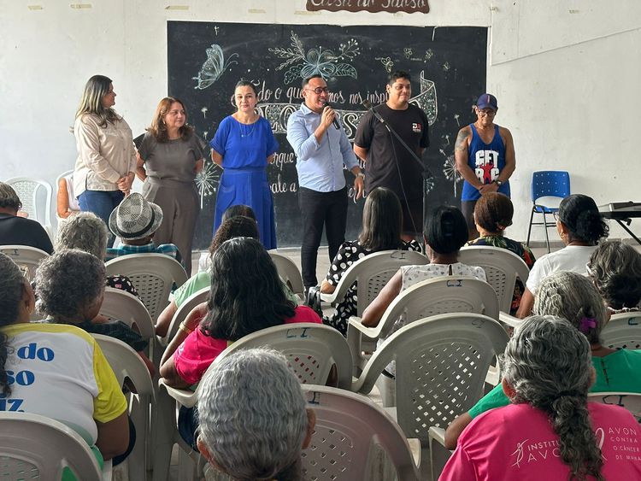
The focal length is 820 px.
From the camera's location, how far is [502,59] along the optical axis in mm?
8156

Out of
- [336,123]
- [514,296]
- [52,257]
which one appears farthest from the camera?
[336,123]

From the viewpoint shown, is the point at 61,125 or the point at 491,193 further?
the point at 61,125

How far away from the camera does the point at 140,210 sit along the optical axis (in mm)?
3846

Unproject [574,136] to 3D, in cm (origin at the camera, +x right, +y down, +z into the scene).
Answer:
(261, -107, 845)

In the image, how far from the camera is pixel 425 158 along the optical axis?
26.9 ft

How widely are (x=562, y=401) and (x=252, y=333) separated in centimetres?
92

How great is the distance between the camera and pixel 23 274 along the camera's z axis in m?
2.02

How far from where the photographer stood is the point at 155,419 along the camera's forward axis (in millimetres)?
2684

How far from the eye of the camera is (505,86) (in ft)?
27.0

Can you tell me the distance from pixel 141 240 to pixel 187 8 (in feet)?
13.7

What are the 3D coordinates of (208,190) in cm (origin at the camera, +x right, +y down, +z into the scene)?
(-106, -48, 777)

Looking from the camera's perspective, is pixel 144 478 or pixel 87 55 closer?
pixel 144 478

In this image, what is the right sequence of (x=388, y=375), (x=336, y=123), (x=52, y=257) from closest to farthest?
(x=52, y=257) → (x=388, y=375) → (x=336, y=123)

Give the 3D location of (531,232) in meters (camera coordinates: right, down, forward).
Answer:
(2.18, -0.08, 8.50)

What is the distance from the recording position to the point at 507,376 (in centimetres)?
167

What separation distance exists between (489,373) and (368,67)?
554 cm

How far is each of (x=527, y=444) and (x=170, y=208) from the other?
4.41 m

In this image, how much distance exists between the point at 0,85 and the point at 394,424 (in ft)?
20.9

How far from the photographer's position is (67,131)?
7.32 metres

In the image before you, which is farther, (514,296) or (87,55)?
(87,55)

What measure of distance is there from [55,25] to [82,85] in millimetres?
554

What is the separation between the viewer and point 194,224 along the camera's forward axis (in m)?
5.83
